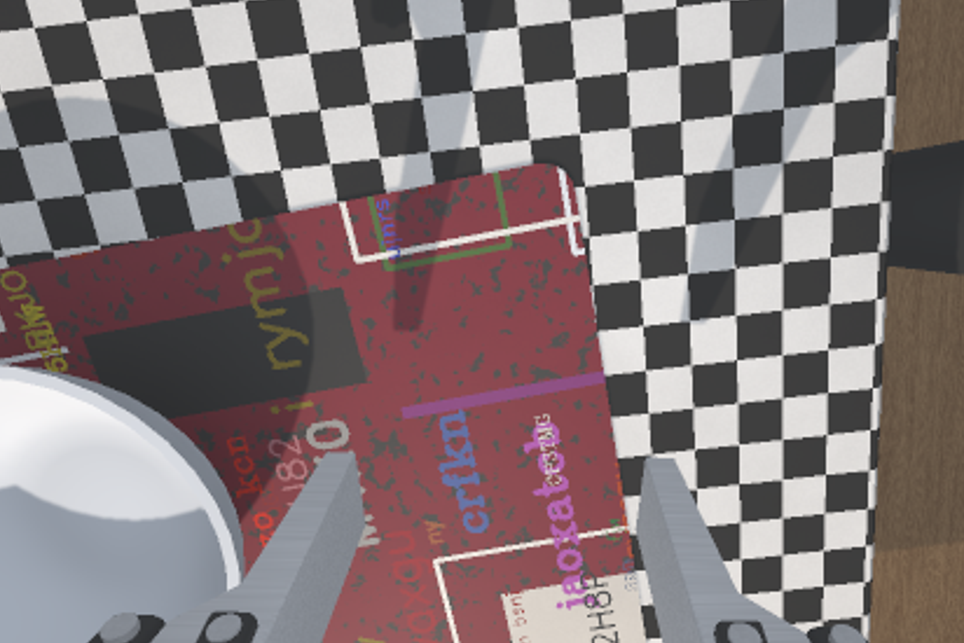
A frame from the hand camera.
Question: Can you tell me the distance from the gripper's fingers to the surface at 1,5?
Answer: 16.1 centimeters in a straight line.

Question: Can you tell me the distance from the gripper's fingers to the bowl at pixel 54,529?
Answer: 13.1 centimeters in a straight line.

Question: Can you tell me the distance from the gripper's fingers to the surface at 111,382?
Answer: 11.1 centimeters in a straight line.

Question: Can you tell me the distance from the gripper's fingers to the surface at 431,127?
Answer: 9.0 centimeters in a straight line.

